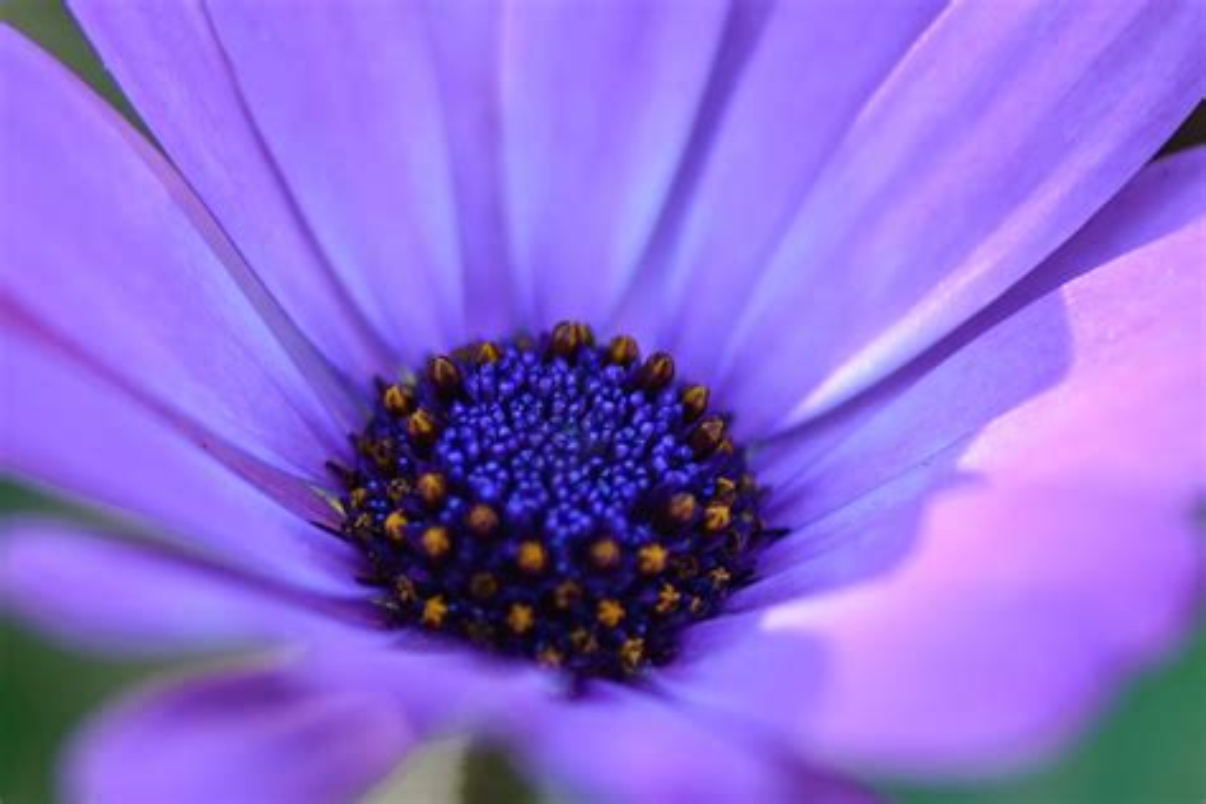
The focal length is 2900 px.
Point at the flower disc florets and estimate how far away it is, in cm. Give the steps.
Location: (550, 502)
Edge pixels: (337, 466), (764, 533)
Size in the image = sqrt((764 - 337)^2 + (533 - 466)^2) = 432 px
True size: about 1.4 cm
Depth = focal length * true size / size in the image = 2900 * 1.4 / 432 = 9.4 cm
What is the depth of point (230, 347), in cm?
9.3
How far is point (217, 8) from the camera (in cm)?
9.4
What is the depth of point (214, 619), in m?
0.071
